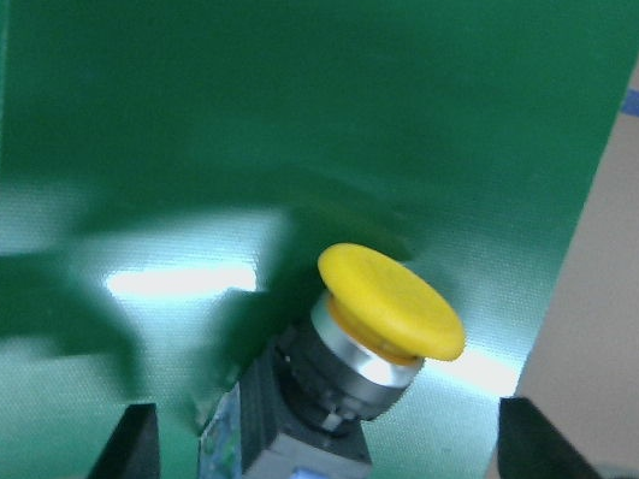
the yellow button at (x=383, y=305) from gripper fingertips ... 5.6cm
